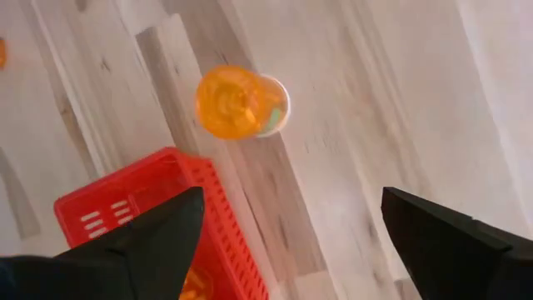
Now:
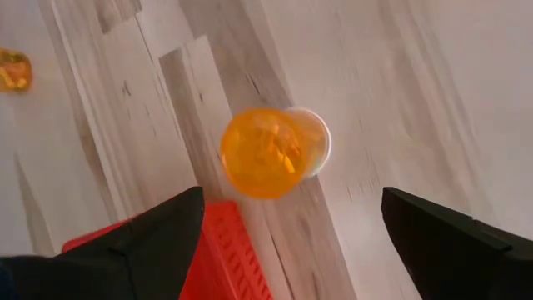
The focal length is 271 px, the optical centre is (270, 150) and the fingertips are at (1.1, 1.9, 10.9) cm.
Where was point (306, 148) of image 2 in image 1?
[270, 108]
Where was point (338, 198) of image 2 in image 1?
[298, 152]
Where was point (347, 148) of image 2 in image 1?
[304, 109]
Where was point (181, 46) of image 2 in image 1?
[157, 23]
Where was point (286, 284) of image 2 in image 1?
[257, 227]
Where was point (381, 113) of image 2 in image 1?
[330, 79]
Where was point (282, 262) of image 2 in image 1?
[252, 209]
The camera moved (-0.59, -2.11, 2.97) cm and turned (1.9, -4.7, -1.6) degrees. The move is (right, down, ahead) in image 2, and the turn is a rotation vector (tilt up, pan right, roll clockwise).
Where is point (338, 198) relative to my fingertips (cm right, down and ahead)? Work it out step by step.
Match in image 1: (298, 152)
Lens distortion: small
With the camera's turn undone = (298, 152) rotated by (-1.9, 4.7, 1.6) degrees = (321, 162)
Parallax in y = 162 - 198 = -36 px
Pixels from centre = 162 - 150 = 12 px
Depth = (focal length * move down - pixels from centre * move ahead) / parallax = (271 * (-2.11) - 12 * 2.97) / (-36) = (-571.81 - 35.64) / (-36) = -607.45 / (-36) = 16.9 cm
Right of the camera = (x - centre x) * depth / focal length = (338 - 270) * 16.9 / 271 = 4.2 cm
Down from the camera = (y - centre y) * depth / focal length = (198 - 150) * 16.9 / 271 = 3.0 cm
Offset = (right, down, depth) - fingertips = (4.2, 3.0, 16.9) - (1.1, 1.9, 10.9) = (3.1, 1.1, 6.0) cm
Would closing now pinch that exact spot? no
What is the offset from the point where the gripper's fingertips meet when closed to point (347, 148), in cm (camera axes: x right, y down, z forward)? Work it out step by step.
Match in image 1: (304, 109)
Lens distortion: small
With the camera's turn undone = (304, 109) rotated by (-1.9, 4.7, 1.6) degrees = (328, 119)
Parallax in y = 119 - 148 = -29 px
Pixels from centre = 119 - 150 = -31 px
Depth = (focal length * move down - pixels from centre * move ahead) / parallax = (271 * (-2.11) - (-31) * 2.97) / (-29) = (-571.81 - (-92.07)) / (-29) = -479.74 / (-29) = 16.5 cm
Right of the camera = (x - centre x) * depth / focal length = (347 - 270) * 16.5 / 271 = 4.7 cm
Down from the camera = (y - centre y) * depth / focal length = (148 - 150) * 16.5 / 271 = -0.1 cm
Offset = (right, down, depth) - fingertips = (4.7, -0.1, 16.5) - (1.1, 1.9, 10.9) = (3.6, -2.0, 5.6) cm
Would closing now pinch that exact spot? no
